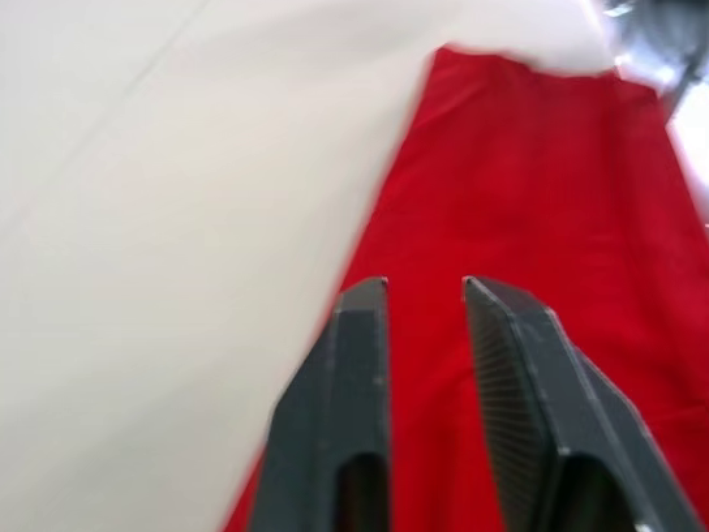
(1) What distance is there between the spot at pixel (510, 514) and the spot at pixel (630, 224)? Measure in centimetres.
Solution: I get 26.0 centimetres.
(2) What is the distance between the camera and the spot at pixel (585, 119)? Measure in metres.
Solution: Depth: 0.357 metres.
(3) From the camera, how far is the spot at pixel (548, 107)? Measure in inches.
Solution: It's roughly 14.5 inches from the lens.
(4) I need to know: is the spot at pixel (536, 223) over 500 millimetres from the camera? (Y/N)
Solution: N
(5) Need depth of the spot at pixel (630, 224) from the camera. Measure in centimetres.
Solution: Its depth is about 28.3 centimetres.
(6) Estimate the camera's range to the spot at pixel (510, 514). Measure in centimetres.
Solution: 6.9 centimetres.
